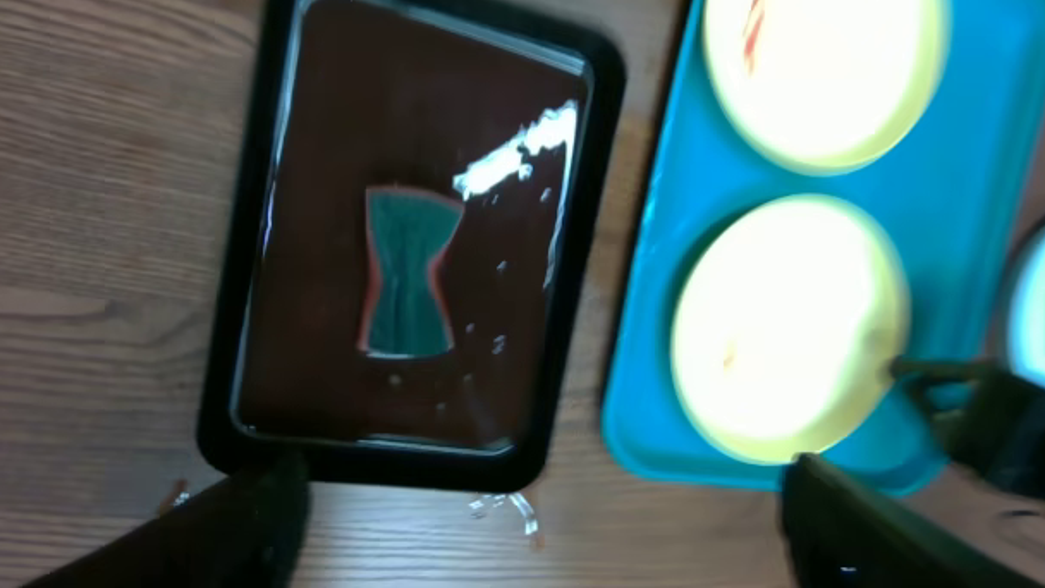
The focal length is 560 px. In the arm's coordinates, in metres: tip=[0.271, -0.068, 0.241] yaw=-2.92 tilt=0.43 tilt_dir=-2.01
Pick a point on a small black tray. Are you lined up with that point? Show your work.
Small black tray: pixel (344, 461)
Spot straight below the gripper: (429, 286)
Gap right in the image ≈ -0.051 m
Gap up in the image ≈ -0.101 m
Image right, in the arm's axes = (cos(yaw), sin(yaw)) = (cos(-2.92), sin(-2.92)) = (-0.976, -0.220)
Image up, in the arm's axes = (-sin(yaw), cos(yaw)) = (0.220, -0.976)
Move = gap right × image right + gap up × image up = -0.051 × (-0.976, -0.220) + (-0.101) × (0.220, -0.976) = (0.028, 0.110) m
Target = tip + move = (0.271, -0.068) + (0.028, 0.110) = (0.299, 0.042) m
Distance to move = √(0.028² + 0.110²) = 0.114 m
Lined up (within 0.02 m)? 0.114 ≥ 0.02, so no
